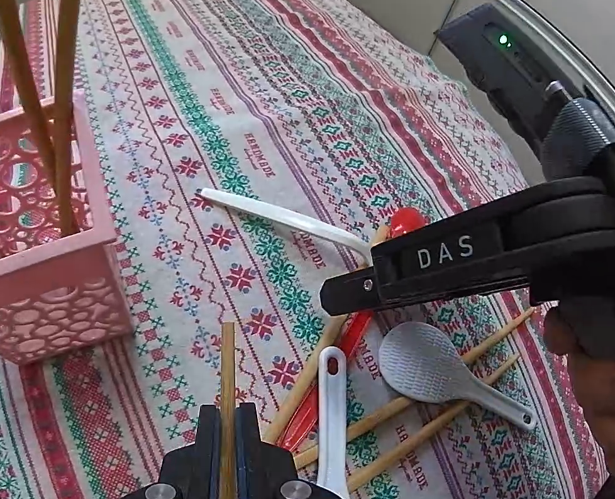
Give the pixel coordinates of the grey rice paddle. (429, 362)
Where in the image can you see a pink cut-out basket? (14, 259)
